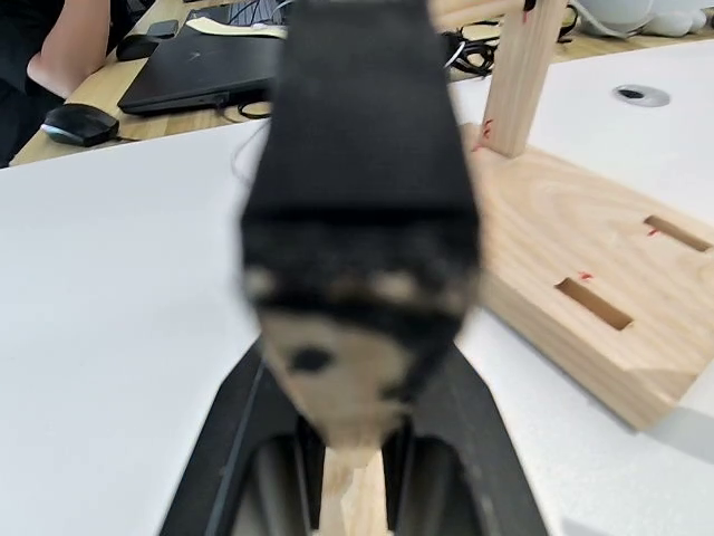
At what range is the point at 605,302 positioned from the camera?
0.182 m

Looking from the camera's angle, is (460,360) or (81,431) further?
(81,431)

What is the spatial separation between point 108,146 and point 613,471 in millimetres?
565

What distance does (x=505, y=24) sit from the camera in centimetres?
24.1

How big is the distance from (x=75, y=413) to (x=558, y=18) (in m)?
0.387

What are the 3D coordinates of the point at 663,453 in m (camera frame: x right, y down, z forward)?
(0.144, 0.083, 0.157)

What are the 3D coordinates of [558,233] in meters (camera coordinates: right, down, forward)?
(0.132, -0.027, 0.219)

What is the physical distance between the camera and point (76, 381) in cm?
20.7

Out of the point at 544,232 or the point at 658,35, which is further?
the point at 658,35

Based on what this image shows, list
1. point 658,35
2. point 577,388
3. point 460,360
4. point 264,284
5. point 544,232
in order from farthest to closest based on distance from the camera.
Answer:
point 658,35 > point 544,232 > point 577,388 > point 460,360 > point 264,284

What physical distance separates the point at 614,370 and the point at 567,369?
0.074 feet

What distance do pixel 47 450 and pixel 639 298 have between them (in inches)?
12.93

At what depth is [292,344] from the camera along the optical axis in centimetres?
4.2

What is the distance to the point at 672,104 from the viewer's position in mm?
375

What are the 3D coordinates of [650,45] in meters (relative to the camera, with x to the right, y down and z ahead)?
(0.444, -0.345, 0.496)

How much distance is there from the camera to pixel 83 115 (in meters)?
0.436

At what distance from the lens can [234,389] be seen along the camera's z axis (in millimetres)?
64

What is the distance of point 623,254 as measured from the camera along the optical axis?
0.664 feet

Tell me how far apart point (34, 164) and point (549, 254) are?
55.6 cm

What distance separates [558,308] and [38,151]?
1.998ft

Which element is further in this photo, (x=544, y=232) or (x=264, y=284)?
(x=544, y=232)

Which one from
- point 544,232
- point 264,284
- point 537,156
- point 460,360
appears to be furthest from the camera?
point 537,156

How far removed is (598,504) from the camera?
0.483ft
